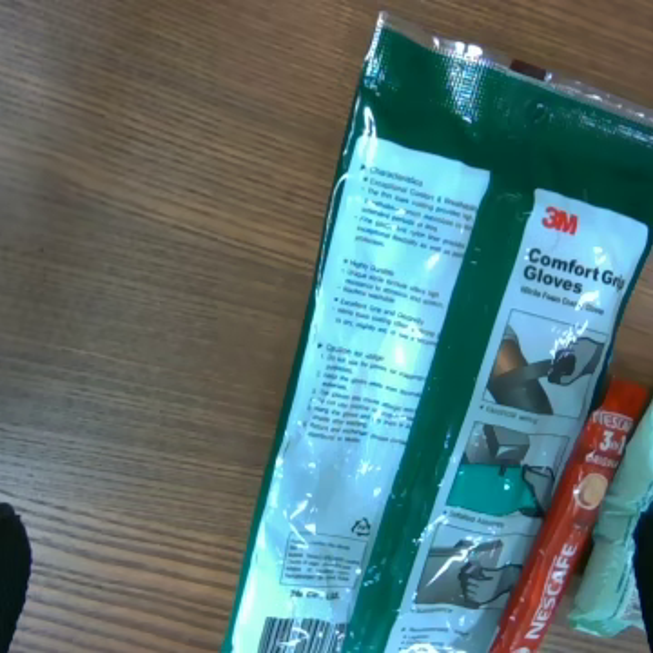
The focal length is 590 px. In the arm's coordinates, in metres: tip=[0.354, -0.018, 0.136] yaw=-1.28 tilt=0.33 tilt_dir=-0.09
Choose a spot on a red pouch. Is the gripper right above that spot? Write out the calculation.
Red pouch: pixel (561, 543)
Going straight down, the gripper lands at: (287, 355)
Offset right in the image ≈ 0.117 m
Offset up in the image ≈ -0.081 m
Image right, in the arm's axes = (cos(yaw), sin(yaw)) = (cos(-1.28), sin(-1.28)) = (0.287, -0.958)
Image up, in the arm's axes = (-sin(yaw), cos(yaw)) = (0.958, 0.287)
Move = offset right × image right + offset up × image up = 0.117 × (0.287, -0.958) + (-0.081) × (0.958, 0.287) = (-0.044, -0.135) m
New position = tip + move = (0.354, -0.018) + (-0.044, -0.135) = (0.310, -0.153) m
Length of the move = √((-0.044)² + (-0.135)²) = 0.142 m
Lined up (within 0.02 m)? 0.142 ≥ 0.02, so no
